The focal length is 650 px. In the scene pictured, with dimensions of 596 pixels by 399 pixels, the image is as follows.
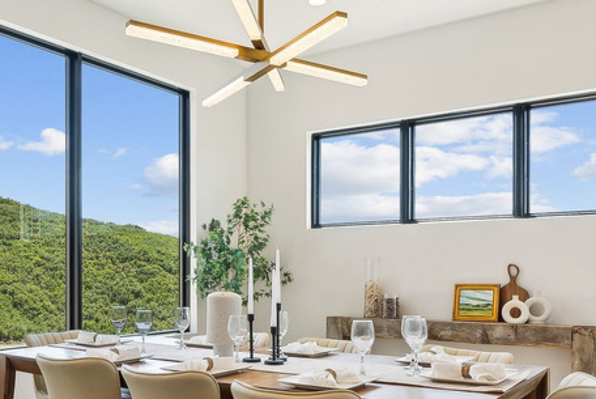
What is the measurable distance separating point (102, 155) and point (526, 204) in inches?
122

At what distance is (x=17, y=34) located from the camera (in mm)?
4272

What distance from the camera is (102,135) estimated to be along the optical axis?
4.81 metres

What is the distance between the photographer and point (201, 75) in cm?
566

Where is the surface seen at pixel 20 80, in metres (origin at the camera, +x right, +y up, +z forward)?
(-1.84, 0.77, 4.28)

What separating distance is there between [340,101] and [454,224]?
4.76 ft

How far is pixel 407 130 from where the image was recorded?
5.42 m

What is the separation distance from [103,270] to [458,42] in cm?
314

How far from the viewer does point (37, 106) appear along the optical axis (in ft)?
14.3

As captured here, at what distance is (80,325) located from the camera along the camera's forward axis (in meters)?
4.40

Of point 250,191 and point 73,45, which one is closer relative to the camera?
point 73,45

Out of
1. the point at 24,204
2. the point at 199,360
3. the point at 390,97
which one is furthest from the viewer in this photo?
the point at 390,97

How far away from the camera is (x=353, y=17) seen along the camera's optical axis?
197 inches

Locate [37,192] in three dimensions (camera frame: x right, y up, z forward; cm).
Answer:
(-176, 4, 427)

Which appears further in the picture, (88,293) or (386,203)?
(386,203)

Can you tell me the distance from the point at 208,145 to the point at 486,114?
7.36 ft

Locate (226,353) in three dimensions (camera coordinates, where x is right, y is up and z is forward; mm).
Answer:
(-321, -690, 2812)

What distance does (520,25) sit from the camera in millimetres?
4951

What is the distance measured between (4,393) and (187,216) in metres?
2.73

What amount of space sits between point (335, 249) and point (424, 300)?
89cm

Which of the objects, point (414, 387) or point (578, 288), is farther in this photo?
point (578, 288)

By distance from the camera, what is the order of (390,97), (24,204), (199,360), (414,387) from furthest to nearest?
1. (390,97)
2. (24,204)
3. (199,360)
4. (414,387)

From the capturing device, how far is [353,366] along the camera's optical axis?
2.51 metres
